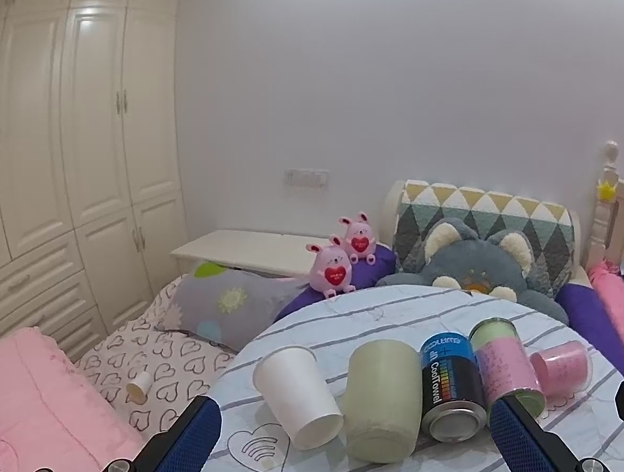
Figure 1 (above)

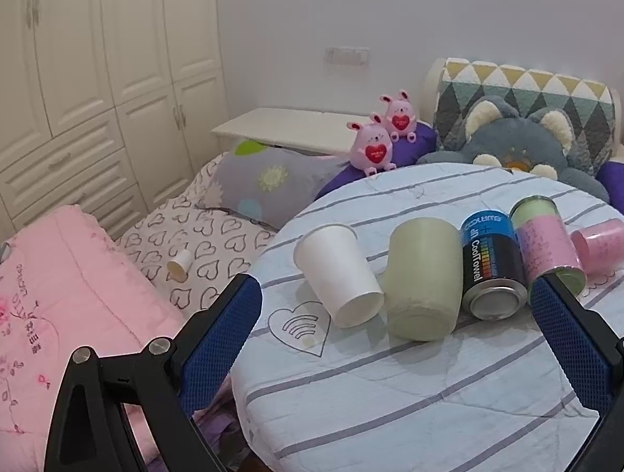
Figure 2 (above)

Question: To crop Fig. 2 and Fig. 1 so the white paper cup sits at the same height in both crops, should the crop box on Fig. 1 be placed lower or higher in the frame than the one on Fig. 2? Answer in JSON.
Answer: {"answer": "lower"}

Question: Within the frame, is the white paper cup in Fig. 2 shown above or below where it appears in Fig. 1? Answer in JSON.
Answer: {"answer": "above"}

